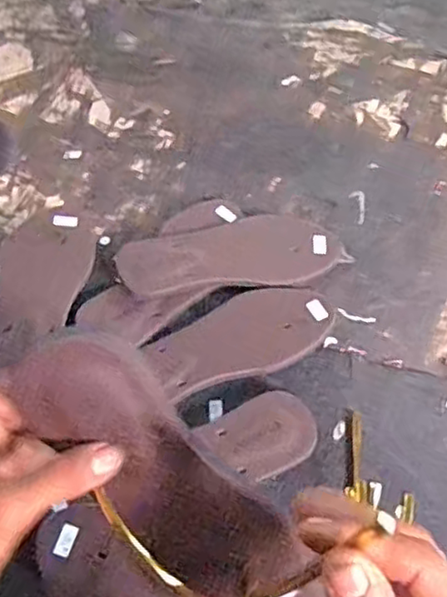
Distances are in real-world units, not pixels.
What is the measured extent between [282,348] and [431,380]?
5.97 inches

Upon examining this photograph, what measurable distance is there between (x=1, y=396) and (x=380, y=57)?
0.766 meters

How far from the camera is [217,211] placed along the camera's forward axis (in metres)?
0.769

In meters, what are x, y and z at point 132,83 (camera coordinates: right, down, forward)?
(-0.127, -0.301, 0.922)

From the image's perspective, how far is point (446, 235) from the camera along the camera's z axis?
75.2cm

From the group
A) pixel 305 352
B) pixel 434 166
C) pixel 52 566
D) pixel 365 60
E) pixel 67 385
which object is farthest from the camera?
pixel 365 60

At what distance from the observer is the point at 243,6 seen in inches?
39.64

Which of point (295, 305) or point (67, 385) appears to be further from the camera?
point (295, 305)

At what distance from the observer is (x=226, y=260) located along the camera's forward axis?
0.725 meters

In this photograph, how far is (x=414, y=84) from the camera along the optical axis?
2.928 ft

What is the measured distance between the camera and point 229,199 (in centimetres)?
79.5

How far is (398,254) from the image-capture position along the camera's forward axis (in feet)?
2.434

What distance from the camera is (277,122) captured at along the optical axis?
2.823 feet

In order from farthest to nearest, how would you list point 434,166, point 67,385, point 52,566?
point 434,166, point 52,566, point 67,385

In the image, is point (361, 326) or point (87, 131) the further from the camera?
point (87, 131)

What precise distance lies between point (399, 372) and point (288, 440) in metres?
0.143

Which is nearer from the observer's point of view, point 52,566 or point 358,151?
point 52,566

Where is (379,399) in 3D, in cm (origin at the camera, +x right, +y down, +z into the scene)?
(15.4, 9.9, 64.5)

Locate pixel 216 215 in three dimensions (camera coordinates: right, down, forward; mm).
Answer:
(-8, -96, 763)

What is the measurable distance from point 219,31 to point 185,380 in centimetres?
57.7

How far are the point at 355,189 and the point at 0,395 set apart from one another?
55.0 centimetres

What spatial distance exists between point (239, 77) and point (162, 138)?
14.6 cm

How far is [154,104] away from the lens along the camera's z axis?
0.897 meters
